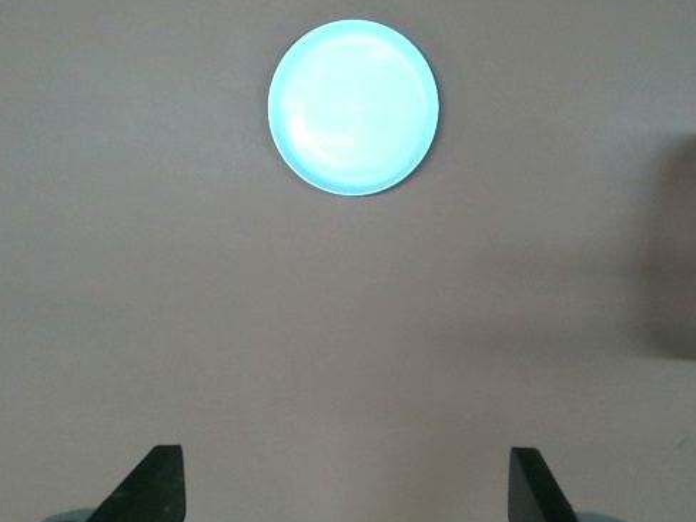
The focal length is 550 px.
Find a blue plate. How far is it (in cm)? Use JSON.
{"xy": [352, 91], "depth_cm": 60.5}
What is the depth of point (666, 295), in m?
0.629
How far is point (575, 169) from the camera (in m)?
0.613
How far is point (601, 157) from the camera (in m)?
0.610
